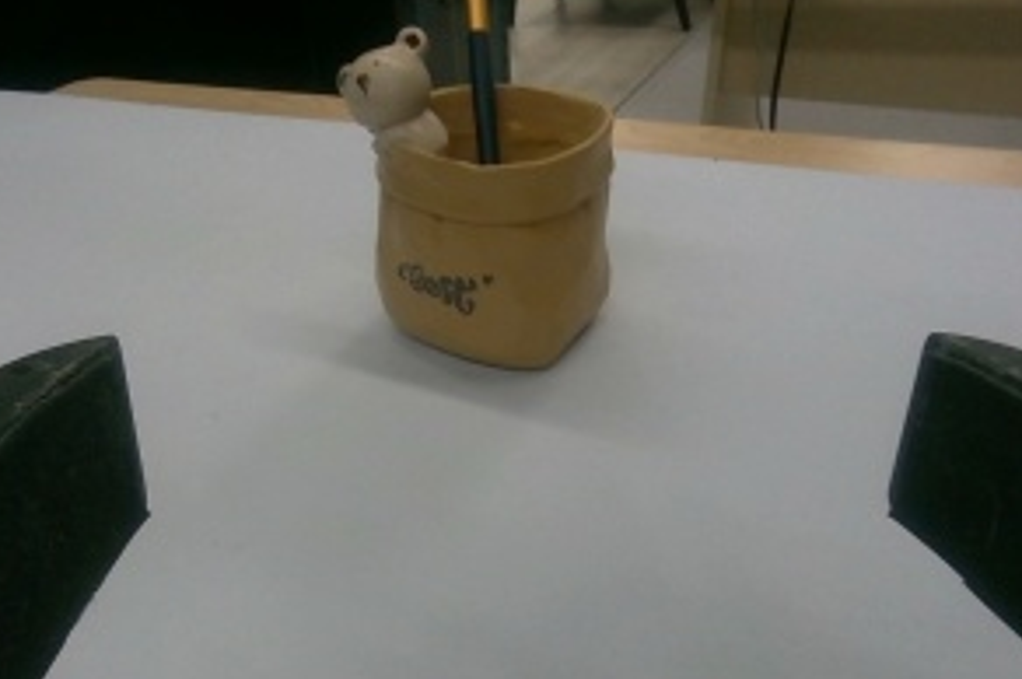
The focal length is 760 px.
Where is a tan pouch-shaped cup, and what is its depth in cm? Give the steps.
Pixel: (491, 257)
Endpoints: (380, 222), (604, 228)
Apparent size = √((604 - 380)² + (228 - 222)²) = 224 px
True size ≈ 7.5 cm
Distance = focal length × true size / apparent size = 760 × 7.5 / 224 = 25.4 cm
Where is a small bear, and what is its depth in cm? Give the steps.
Pixel: (386, 78)
Endpoints: (349, 105), (427, 88)
Apparent size = √((427 - 349)² + (105 - 88)²) = 80 px
True size ≈ 2.5 cm
Distance = focal length × true size / apparent size = 760 × 2.5 / 80 = 23.8 cm
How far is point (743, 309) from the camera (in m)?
0.286
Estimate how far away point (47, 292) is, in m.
0.344
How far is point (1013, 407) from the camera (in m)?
0.068
